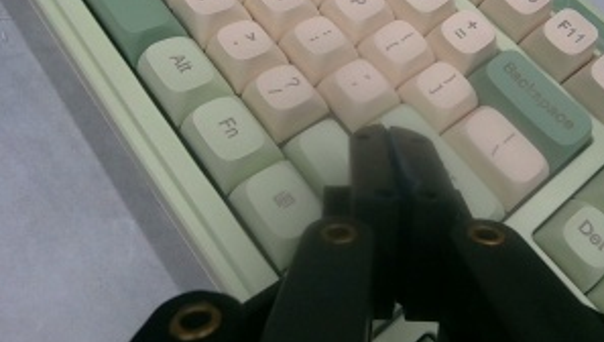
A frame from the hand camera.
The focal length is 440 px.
Operator: The keyboard at 326,39 is less than 7.2 centimetres from camera, true? Write 1 for yes and 0 for no.
Robot: 0
Operator: Can you tell me whether pixel 157,273 or pixel 21,70 is closer to the camera?
Robot: pixel 157,273
Operator: Give me the direct distance from the keyboard at 326,39 to pixel 383,210. In centimetres, please.
Robot: 6.7 centimetres
Operator: I need to know: is pixel 157,110 nearer the camera than pixel 383,210 is? Write 1 for yes and 0 for no.
Robot: 0
Operator: How far off is pixel 157,273 from pixel 165,15 (centimetres)?
Robot: 7.1 centimetres
